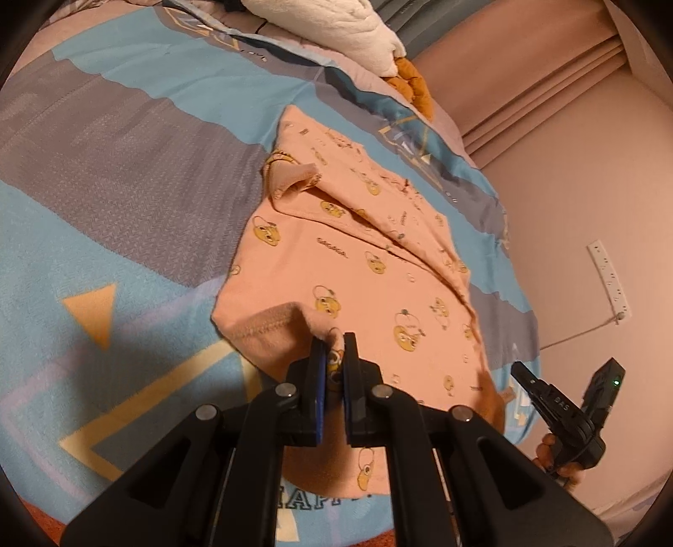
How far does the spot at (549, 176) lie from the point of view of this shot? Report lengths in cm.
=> 106.9
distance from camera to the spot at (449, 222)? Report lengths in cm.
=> 51.0
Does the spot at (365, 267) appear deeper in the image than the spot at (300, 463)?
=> yes
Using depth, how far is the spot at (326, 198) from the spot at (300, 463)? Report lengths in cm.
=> 22.2
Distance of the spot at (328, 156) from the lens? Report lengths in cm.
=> 28.4
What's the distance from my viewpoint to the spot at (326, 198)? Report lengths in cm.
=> 24.6
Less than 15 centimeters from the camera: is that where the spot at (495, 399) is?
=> no
